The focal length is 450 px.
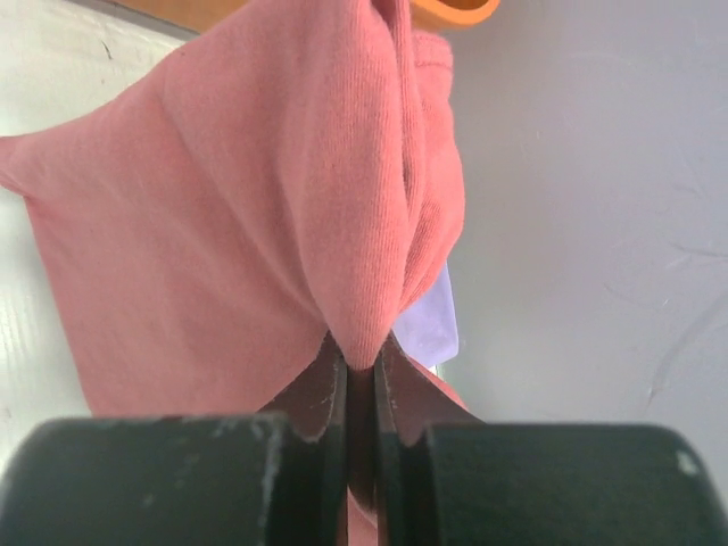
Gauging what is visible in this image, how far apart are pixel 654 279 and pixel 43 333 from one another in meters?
0.477

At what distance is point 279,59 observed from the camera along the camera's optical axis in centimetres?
12.5

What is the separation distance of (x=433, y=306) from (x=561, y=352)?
0.138m

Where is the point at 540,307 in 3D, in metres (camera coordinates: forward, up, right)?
(0.450, -0.028, 0.179)

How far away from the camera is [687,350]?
0.356 m

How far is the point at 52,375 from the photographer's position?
0.307 meters

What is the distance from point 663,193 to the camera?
0.358 meters

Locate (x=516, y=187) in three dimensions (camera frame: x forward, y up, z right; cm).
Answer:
(45.5, 9.6, 15.6)

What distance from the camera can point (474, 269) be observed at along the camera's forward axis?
505 mm

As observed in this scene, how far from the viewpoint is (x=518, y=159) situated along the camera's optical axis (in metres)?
0.451

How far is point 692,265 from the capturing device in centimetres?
34.9

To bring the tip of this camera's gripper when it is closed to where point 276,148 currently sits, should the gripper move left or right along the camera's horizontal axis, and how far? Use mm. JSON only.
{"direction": "left", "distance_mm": 26}

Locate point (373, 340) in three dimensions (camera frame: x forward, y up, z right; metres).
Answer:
(0.105, -0.014, 0.002)

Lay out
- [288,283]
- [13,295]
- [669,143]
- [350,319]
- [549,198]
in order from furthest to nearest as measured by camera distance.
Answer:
[549,198] → [669,143] → [13,295] → [288,283] → [350,319]

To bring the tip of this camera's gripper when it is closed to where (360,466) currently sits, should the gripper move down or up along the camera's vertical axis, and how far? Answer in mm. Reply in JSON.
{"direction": "down", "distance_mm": 24}

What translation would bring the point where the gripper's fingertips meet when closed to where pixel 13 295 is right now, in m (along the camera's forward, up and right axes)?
(0.150, 0.007, -0.241)

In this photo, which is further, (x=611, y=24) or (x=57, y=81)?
(x=611, y=24)

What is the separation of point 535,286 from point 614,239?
8.9 centimetres

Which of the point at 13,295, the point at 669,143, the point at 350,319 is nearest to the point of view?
the point at 350,319

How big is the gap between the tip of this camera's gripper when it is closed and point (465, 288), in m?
0.386

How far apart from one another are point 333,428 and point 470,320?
469mm

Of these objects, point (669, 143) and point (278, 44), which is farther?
point (669, 143)

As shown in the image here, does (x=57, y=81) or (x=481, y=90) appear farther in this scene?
(x=481, y=90)

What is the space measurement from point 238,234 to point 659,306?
36.4 centimetres

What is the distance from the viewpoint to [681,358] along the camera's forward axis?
14.18 inches

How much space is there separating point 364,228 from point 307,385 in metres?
0.038

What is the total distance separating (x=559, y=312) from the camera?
0.436m
